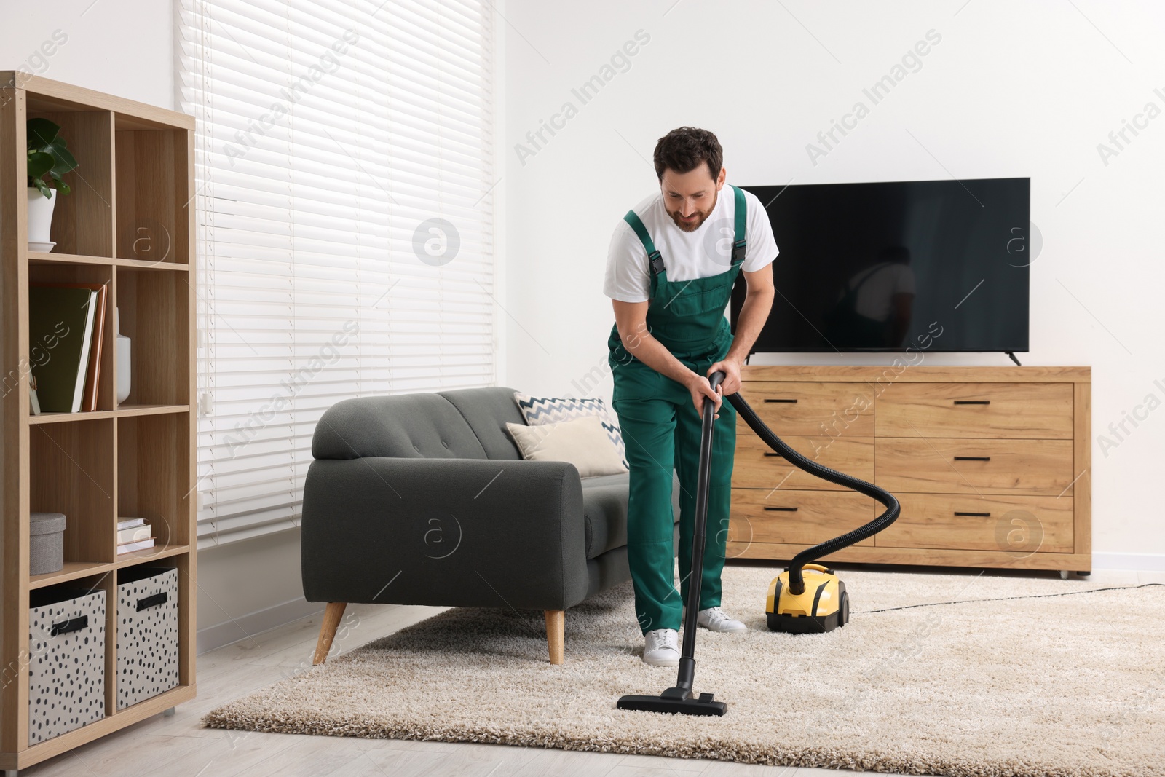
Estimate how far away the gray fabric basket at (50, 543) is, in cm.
206.2
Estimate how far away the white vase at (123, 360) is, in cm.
226.6
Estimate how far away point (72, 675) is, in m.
2.06
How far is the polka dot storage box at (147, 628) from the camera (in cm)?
228.3
